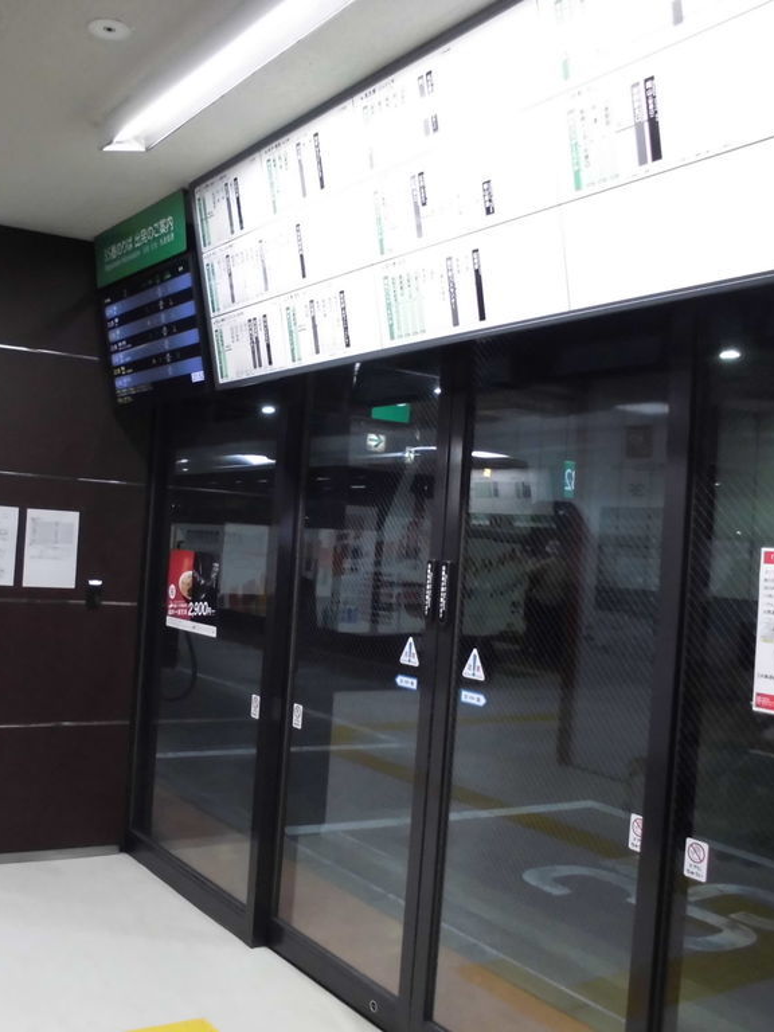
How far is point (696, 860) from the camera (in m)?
2.419
